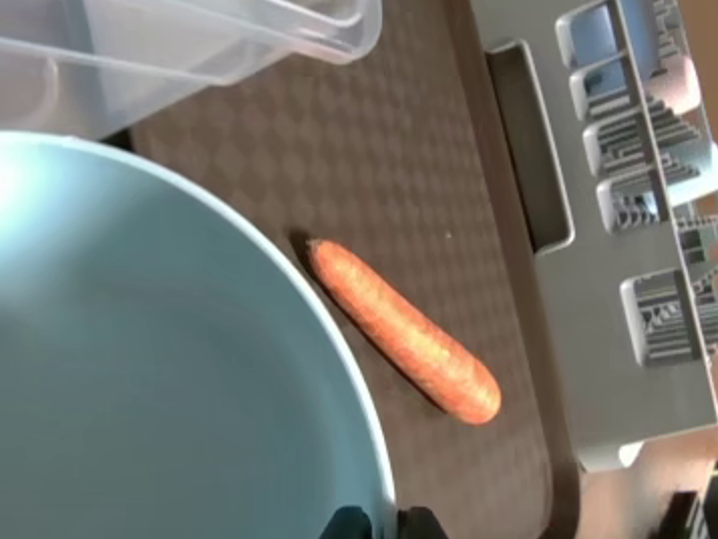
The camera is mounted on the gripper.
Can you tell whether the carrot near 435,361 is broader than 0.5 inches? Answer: yep
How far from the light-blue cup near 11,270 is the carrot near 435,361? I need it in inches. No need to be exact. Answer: 8
